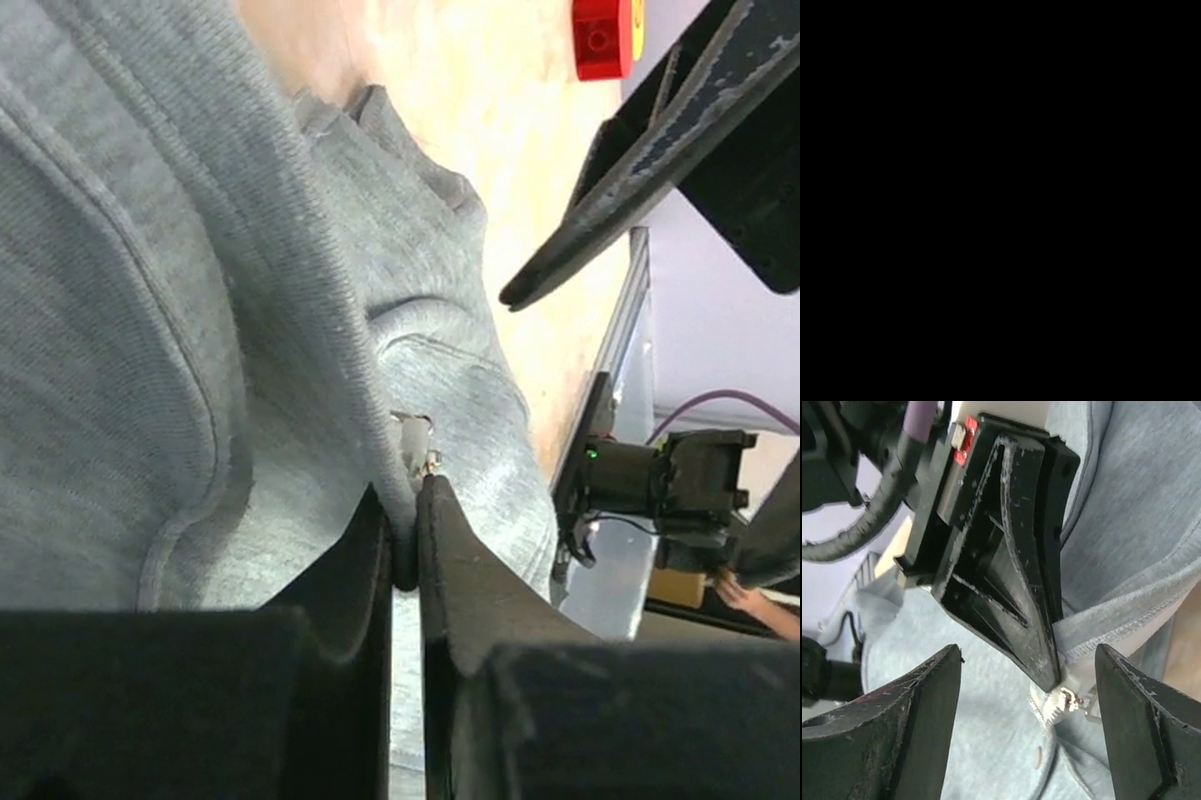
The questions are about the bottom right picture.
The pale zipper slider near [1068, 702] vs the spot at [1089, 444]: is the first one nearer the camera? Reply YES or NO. YES
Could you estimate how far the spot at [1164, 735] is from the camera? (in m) It's roughly 0.069 m from the lens.
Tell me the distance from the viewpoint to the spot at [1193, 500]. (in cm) Depth: 22.8 cm.
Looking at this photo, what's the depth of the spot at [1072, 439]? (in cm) Close to 31.6 cm.
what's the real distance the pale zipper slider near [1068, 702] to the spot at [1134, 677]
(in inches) Somewhere around 3.3 in.
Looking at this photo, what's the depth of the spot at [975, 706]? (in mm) The depth is 356 mm.
